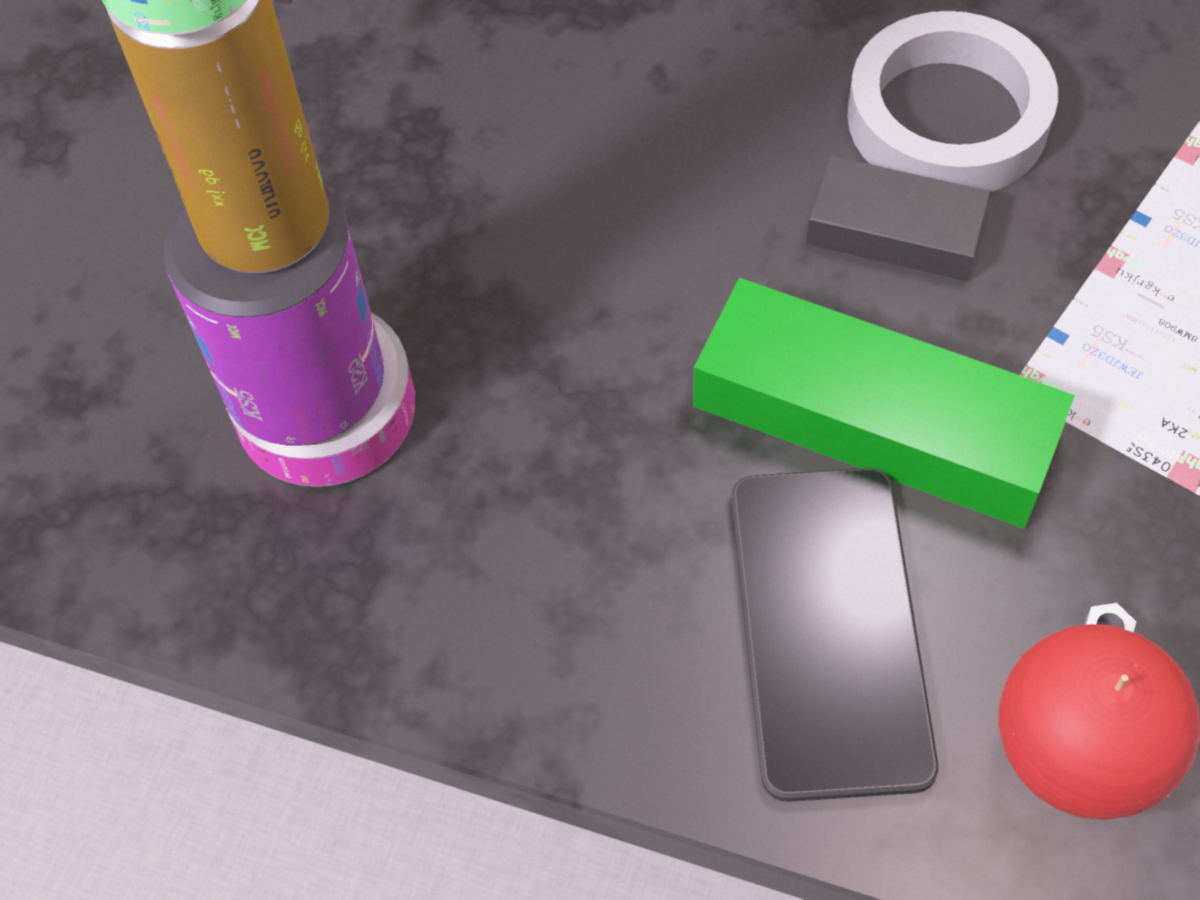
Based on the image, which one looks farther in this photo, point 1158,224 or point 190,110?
point 1158,224

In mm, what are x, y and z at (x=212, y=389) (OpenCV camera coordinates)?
(-186, -29, 810)

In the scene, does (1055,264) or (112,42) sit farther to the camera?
(112,42)

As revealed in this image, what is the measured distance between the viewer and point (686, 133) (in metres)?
0.878

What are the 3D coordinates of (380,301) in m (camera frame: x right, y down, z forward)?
(-0.108, -0.073, 0.832)

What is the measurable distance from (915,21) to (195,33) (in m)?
0.453

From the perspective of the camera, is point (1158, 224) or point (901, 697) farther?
point (1158, 224)

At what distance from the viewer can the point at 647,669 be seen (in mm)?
731

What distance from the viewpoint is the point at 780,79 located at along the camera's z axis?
89.4cm

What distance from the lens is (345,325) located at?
697 mm

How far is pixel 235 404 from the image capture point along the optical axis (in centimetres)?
73.0

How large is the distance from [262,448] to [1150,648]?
0.388m

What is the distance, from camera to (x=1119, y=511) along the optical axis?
761 millimetres

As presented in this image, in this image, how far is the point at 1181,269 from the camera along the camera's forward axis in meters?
0.825

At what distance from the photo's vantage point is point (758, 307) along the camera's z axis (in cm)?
78.1

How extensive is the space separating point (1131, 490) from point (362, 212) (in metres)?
0.400

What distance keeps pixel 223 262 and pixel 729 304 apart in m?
0.242
